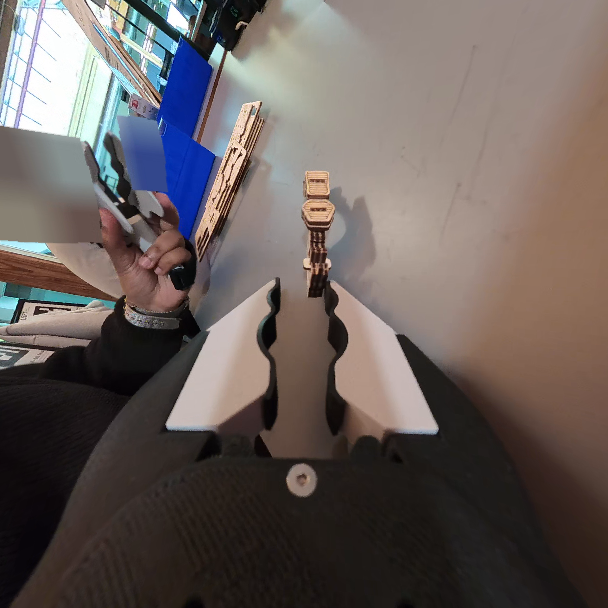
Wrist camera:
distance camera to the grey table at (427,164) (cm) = 13
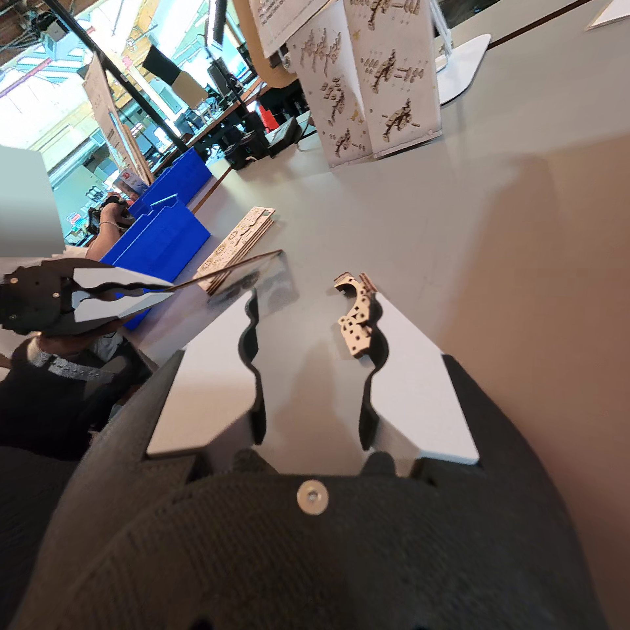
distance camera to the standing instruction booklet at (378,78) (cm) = 32
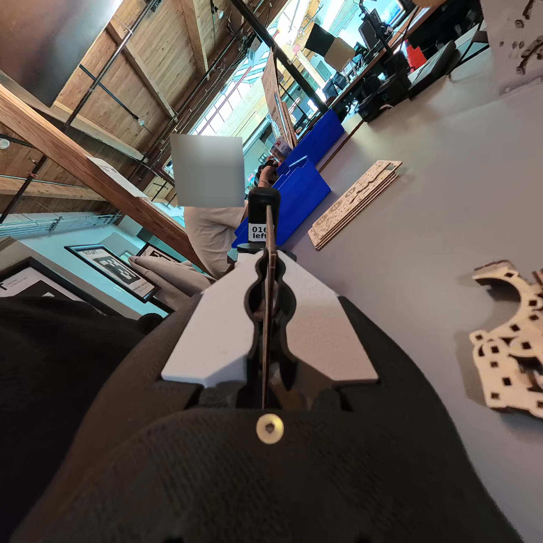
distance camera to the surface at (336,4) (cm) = 464
